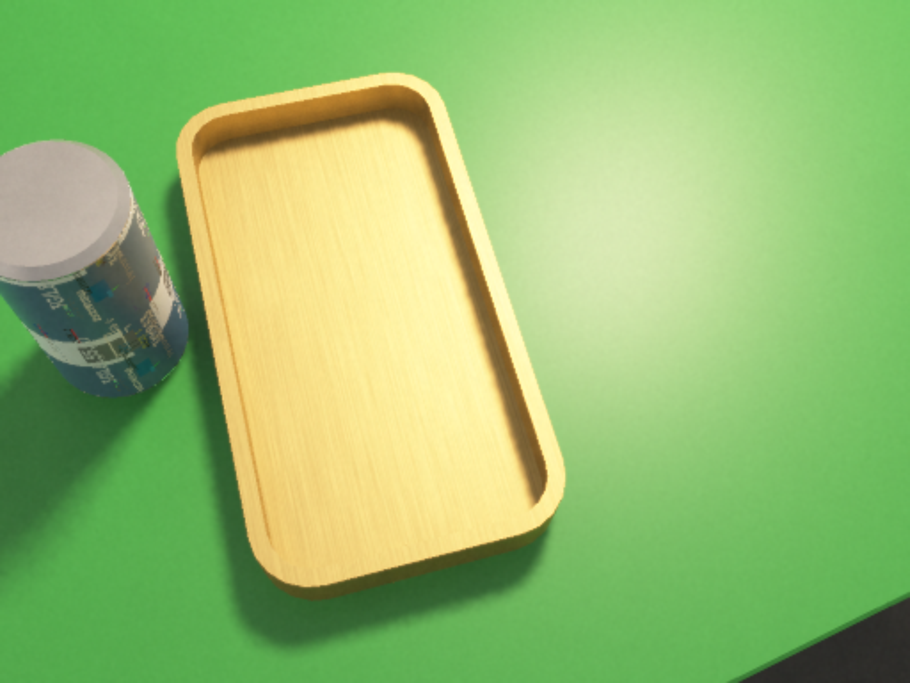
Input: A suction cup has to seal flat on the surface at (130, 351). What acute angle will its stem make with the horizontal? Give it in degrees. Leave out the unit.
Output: 0
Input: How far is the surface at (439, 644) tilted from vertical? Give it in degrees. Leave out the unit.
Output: 90
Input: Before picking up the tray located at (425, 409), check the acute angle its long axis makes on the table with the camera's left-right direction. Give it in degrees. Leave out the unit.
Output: 75
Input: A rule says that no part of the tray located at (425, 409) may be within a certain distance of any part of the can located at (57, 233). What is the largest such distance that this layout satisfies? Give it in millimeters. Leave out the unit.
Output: 12
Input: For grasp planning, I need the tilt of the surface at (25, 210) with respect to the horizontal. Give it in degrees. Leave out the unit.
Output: 0
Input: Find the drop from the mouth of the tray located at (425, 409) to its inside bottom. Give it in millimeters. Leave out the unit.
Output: 20
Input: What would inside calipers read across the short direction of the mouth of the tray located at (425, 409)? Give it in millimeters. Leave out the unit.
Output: 126
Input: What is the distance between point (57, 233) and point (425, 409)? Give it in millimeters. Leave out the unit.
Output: 184
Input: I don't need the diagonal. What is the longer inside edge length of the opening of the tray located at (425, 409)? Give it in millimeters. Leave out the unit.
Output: 246
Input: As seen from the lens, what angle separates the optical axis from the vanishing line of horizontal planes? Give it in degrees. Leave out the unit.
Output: 64
